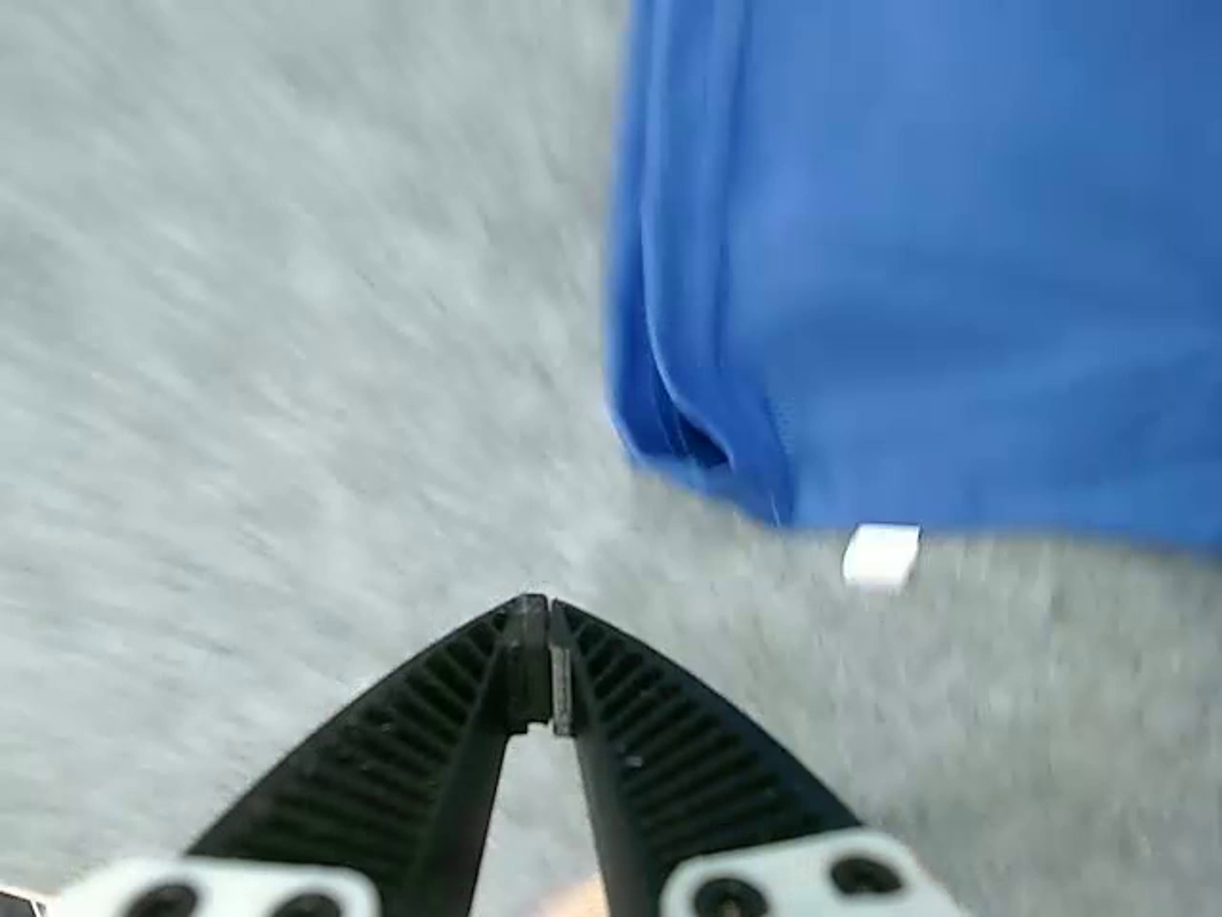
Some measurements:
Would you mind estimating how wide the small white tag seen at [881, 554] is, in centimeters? 1.7 cm
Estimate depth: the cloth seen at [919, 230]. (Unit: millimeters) 186 mm
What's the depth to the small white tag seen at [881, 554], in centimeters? 21.2 cm
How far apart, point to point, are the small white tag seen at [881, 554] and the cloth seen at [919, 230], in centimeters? 7.7 cm
